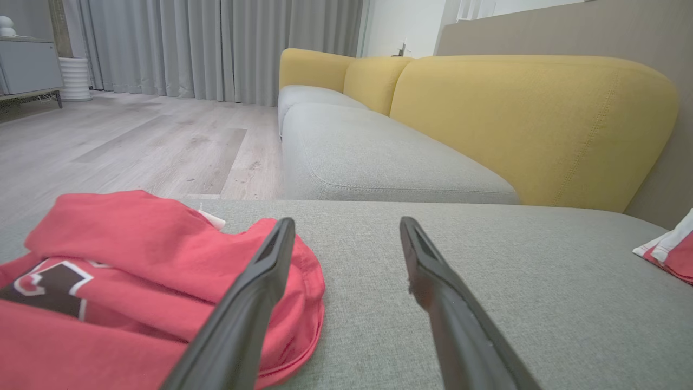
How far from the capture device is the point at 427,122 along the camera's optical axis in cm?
117.6

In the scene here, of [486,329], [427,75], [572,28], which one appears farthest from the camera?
[427,75]

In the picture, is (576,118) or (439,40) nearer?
(576,118)

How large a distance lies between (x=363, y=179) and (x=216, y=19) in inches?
131.63

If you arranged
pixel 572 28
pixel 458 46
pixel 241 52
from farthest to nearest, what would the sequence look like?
pixel 241 52, pixel 458 46, pixel 572 28

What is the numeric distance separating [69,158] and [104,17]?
2460 mm

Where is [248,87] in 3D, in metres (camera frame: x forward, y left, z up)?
(3.200, 1.197, 1.461)

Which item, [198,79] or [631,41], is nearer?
[631,41]

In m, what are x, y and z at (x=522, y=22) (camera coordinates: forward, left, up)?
(1.079, -0.748, 0.785)

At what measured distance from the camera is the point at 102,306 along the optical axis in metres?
0.111

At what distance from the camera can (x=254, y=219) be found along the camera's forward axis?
29.2cm

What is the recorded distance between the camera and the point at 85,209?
0.467 feet

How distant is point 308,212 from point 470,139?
2.608ft

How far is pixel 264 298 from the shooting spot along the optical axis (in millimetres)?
74

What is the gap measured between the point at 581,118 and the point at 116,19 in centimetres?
395.7

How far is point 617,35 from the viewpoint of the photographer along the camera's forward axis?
0.751m

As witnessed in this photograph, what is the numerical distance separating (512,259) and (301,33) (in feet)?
11.730

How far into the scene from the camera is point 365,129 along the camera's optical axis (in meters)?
0.897

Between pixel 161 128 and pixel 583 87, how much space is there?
90.03 inches

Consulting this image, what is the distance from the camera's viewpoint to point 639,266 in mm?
311

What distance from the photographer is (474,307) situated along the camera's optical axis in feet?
0.229

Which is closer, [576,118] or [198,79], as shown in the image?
[576,118]

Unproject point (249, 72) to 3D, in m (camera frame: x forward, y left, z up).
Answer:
(3.135, 1.155, 1.610)
